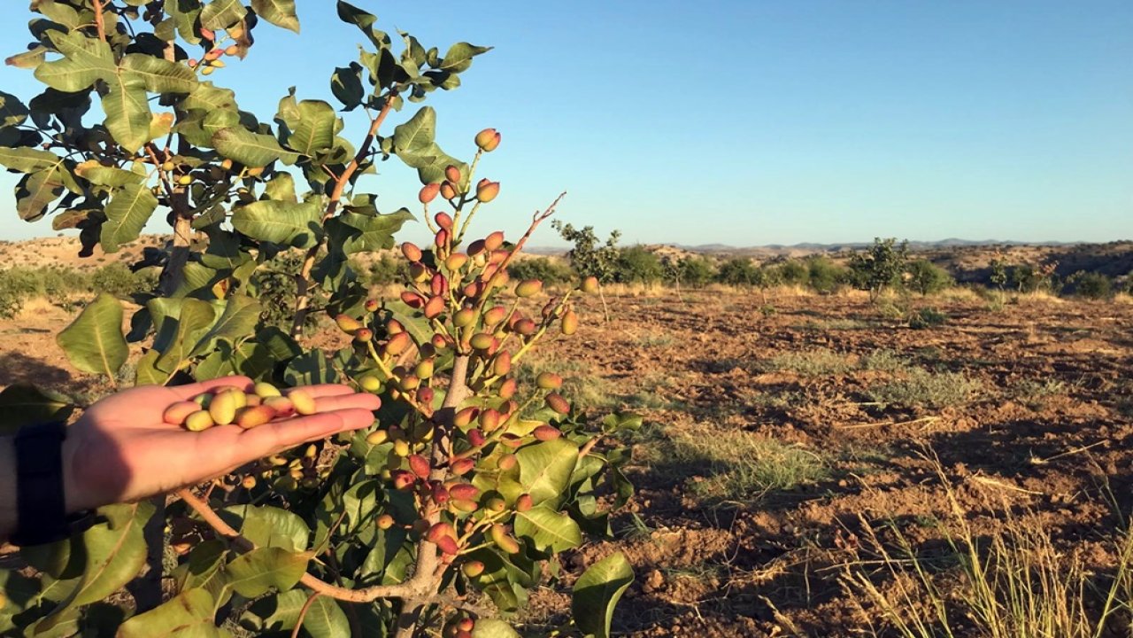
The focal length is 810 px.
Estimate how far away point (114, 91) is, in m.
0.59
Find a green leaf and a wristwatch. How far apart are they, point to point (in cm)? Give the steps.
Green leaf: at (108, 557), depth ≈ 42.4 cm
Wristwatch: at (43, 487), depth ≈ 43.8 cm
Offset in the image plane ≈ 5.4 cm
Depth offset = 43.8 - 42.4 = 1.4 cm
Straight-line distance = √(offset in the image plane² + depth offset²) = √(5.4² + 1.4²) = 5.6 cm
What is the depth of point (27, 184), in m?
0.65
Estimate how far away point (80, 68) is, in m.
0.58
